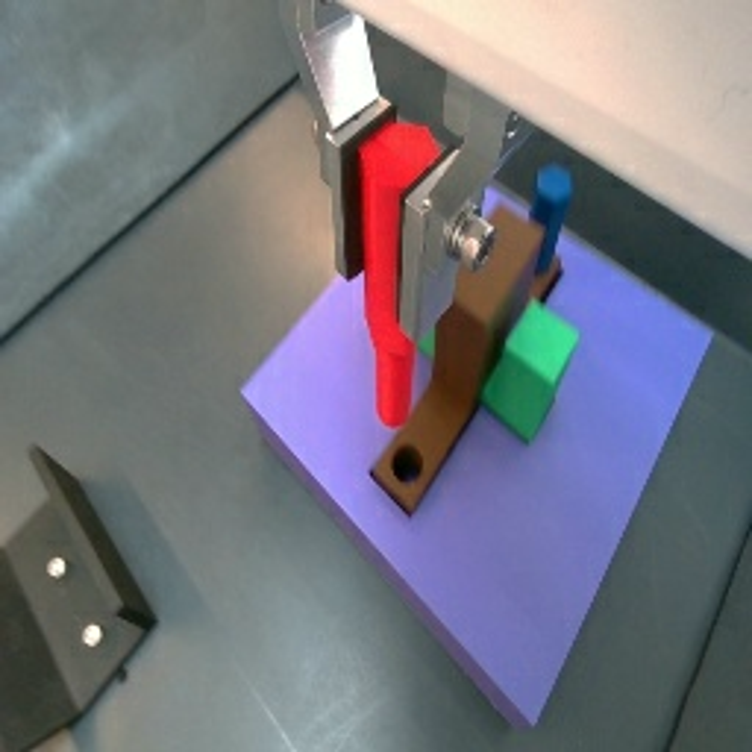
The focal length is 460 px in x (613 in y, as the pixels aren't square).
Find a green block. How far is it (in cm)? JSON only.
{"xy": [521, 389], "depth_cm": 26.3}
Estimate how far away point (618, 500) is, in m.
0.27
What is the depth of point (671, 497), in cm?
32.2
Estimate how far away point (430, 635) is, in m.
0.30
